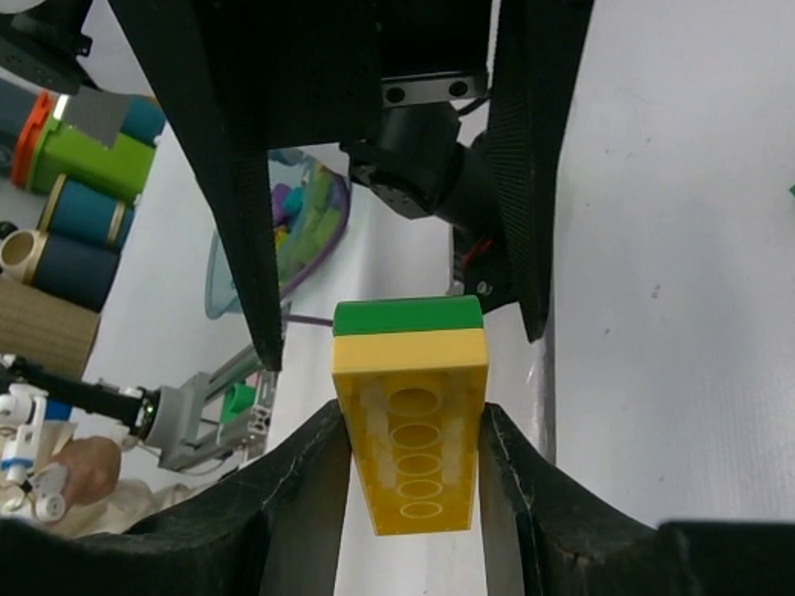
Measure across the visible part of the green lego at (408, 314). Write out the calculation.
True span ≈ 3.2 cm
Edges: (331, 319), (481, 311)
Apparent span = √((481 - 331)² + (319 - 311)²) = 150 px
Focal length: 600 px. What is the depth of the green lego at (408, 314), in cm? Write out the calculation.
Distance = focal length · true span / apparent span = 600 · 3.2 / 150 = 12.8 cm
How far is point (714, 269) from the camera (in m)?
0.338
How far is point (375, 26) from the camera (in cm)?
15.6
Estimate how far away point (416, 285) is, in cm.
62.1
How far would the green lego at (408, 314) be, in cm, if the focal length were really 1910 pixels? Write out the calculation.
Distance = focal length · true span / apparent span = 1910 · 3.2 / 150 = 40.7 cm
